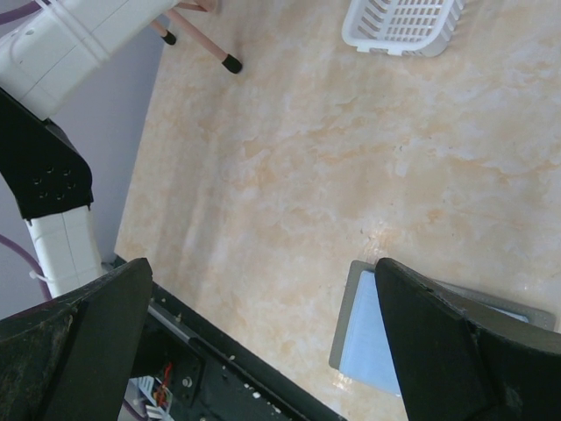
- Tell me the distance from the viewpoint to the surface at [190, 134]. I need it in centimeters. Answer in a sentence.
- The z-distance from the camera to the surface at [190, 134] is 61.2 cm.
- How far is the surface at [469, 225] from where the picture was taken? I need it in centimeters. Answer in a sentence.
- The surface at [469, 225] appears at a camera distance of 31.4 cm.
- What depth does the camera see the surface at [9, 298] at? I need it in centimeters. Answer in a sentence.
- Measured from the camera, the surface at [9, 298] is 67.2 cm away.
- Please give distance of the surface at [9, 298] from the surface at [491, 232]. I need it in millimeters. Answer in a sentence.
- A string stretched from the surface at [9, 298] to the surface at [491, 232] would measure 771 mm.
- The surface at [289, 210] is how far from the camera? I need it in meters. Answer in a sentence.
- In this image, the depth of the surface at [289, 210] is roughly 0.447 m.
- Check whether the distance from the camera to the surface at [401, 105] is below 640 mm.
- yes
